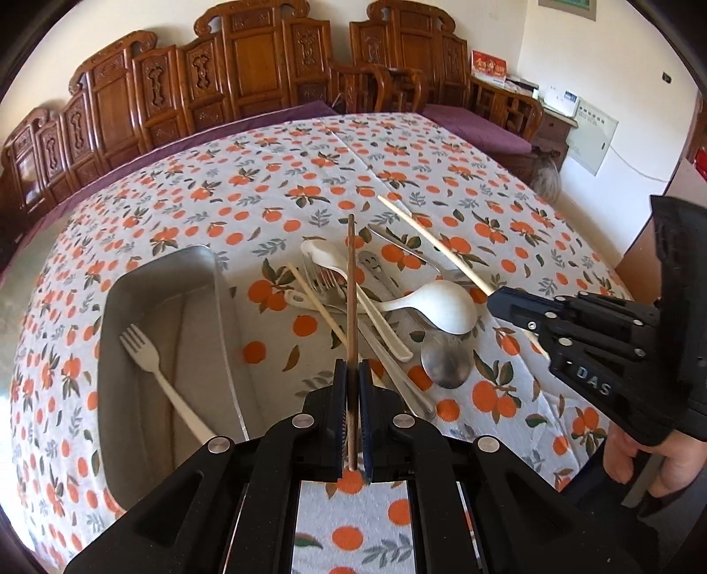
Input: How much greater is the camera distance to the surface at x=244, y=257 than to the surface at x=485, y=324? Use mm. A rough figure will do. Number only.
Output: 41
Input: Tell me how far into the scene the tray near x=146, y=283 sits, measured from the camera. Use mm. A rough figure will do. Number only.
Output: 208
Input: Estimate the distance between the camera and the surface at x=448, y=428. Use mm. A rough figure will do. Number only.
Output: 180
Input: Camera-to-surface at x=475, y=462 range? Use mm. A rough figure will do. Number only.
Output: 60
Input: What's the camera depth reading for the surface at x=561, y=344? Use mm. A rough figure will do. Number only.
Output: 103
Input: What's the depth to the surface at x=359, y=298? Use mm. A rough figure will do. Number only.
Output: 241
